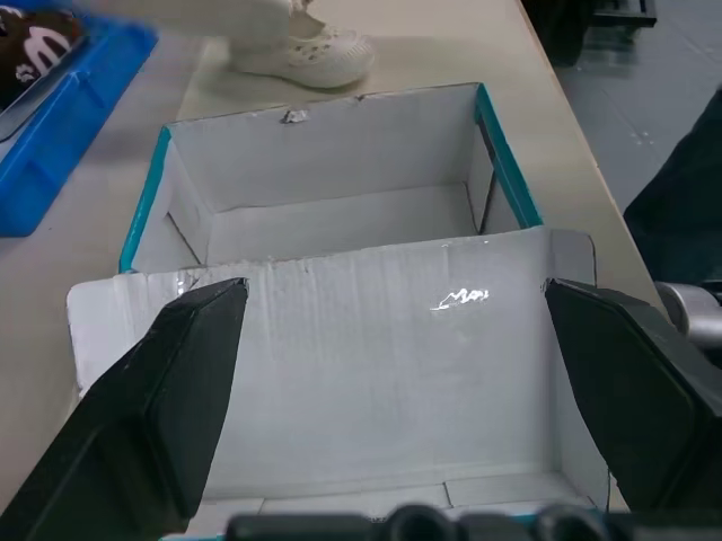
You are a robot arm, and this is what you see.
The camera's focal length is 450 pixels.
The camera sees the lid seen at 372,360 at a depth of 221 millimeters.
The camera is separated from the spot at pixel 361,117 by 307 millimeters.
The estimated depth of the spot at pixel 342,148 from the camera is 322 millimeters.
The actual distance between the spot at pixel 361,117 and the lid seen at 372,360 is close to 173 millimeters.
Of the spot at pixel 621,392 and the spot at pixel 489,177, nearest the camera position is the spot at pixel 621,392.
